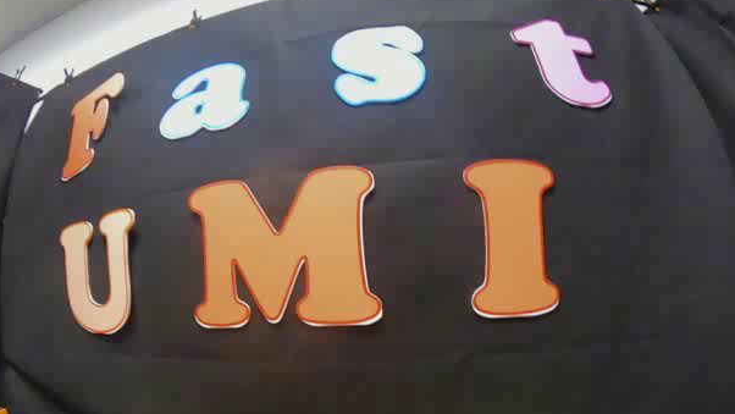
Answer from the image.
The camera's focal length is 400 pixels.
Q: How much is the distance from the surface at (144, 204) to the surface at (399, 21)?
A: approx. 67.3 cm
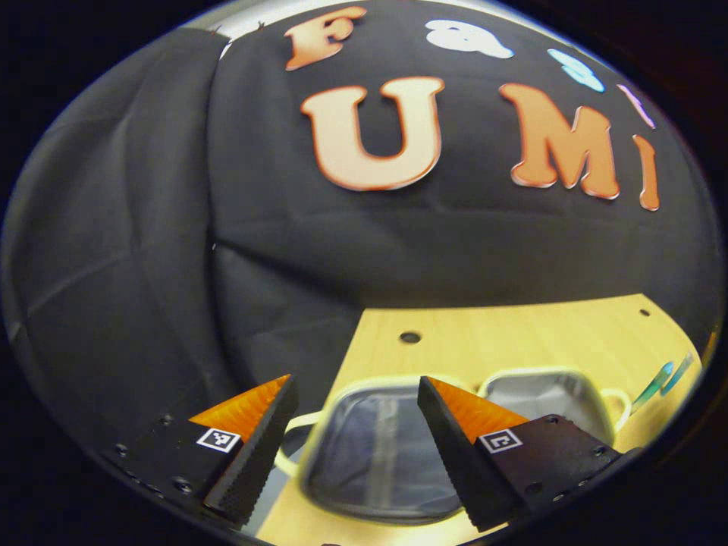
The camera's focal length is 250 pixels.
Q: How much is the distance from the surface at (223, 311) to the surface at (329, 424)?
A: approx. 52.5 cm
